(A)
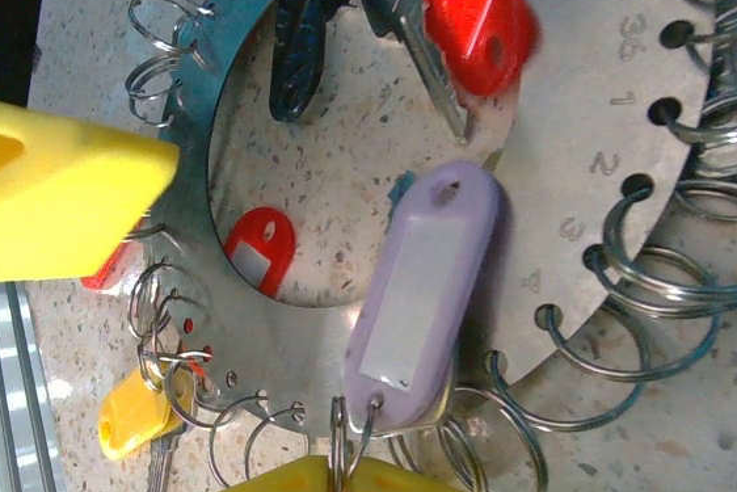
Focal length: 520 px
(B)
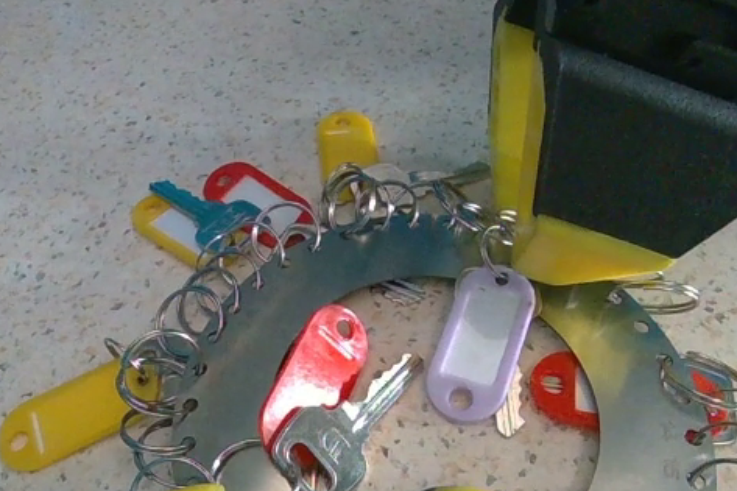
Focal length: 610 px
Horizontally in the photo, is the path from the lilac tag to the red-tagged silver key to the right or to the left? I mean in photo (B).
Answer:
Left
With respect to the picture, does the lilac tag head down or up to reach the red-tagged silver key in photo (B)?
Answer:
Down
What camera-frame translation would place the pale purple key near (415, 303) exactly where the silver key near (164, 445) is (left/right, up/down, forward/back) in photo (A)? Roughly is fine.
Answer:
Left 65 mm, down 44 mm, forward 64 mm
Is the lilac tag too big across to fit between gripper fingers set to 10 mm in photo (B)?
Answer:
Yep
